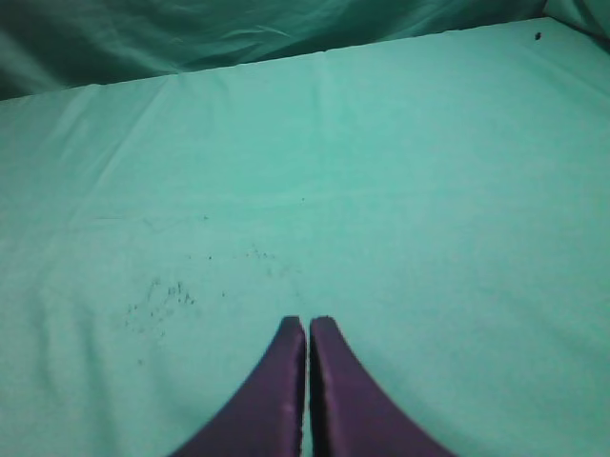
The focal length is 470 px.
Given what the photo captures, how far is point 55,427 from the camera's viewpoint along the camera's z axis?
0.880ft

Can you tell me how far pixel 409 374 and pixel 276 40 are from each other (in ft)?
1.81

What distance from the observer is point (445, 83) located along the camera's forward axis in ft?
1.69

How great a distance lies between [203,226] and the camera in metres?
0.39

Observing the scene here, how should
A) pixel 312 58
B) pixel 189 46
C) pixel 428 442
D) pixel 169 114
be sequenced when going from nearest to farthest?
pixel 428 442 → pixel 169 114 → pixel 312 58 → pixel 189 46

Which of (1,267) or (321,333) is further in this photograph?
(1,267)

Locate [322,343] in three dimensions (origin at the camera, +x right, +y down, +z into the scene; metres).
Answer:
(0.003, 0.028, 0.099)

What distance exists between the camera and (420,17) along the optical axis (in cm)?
64.6

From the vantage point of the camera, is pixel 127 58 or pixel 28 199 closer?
pixel 28 199

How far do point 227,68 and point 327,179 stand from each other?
13.82 inches

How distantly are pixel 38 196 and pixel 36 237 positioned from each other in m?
0.08

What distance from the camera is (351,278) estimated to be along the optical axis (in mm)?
315

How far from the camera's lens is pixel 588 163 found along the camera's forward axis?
365 mm

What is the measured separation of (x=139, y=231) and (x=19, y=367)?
0.13 meters

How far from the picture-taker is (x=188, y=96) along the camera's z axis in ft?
2.03

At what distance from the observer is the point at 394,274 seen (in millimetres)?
311

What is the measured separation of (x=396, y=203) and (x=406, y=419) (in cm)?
30.2

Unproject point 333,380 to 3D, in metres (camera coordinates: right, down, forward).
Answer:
(0.005, 0.030, 0.084)

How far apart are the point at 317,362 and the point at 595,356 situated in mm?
214

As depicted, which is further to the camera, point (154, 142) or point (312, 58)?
point (312, 58)

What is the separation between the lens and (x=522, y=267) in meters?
0.30

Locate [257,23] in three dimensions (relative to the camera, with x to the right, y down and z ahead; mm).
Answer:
(-70, -268, 668)

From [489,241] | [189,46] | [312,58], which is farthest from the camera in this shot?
[189,46]
